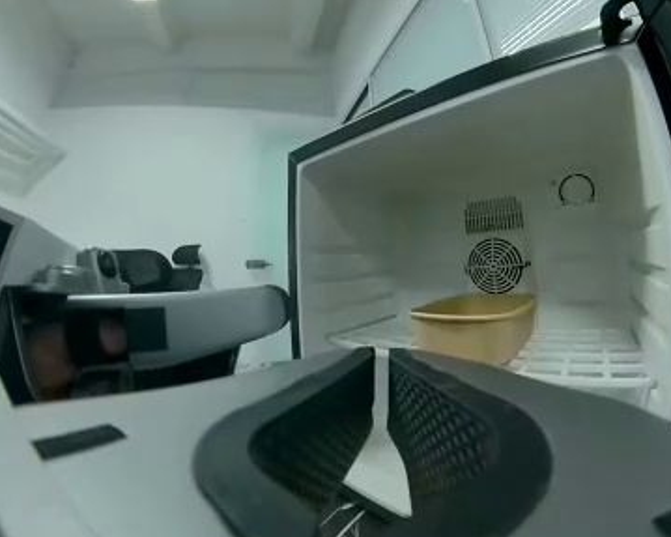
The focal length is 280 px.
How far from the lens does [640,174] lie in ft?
0.414

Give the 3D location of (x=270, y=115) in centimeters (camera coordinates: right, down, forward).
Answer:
(-65.4, -140.7, 240.2)

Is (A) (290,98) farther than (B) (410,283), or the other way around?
(A) (290,98)

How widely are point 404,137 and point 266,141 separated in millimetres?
2473

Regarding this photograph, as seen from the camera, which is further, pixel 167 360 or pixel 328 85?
pixel 328 85

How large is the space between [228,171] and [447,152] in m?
2.418

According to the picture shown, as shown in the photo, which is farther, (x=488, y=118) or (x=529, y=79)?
(x=488, y=118)

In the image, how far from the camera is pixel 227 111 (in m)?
2.302

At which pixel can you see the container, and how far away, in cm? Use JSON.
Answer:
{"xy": [473, 324], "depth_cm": 23.5}

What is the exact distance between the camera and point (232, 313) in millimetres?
123

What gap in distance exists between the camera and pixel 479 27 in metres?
0.716

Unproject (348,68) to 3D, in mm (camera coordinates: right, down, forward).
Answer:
(64, -1685, 2026)

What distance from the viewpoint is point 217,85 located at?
2.268 m

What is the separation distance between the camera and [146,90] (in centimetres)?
210.2

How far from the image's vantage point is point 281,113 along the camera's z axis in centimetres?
242.4

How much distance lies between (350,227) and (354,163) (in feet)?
0.354

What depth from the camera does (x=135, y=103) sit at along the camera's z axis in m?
2.088

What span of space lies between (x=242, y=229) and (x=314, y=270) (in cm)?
216.8
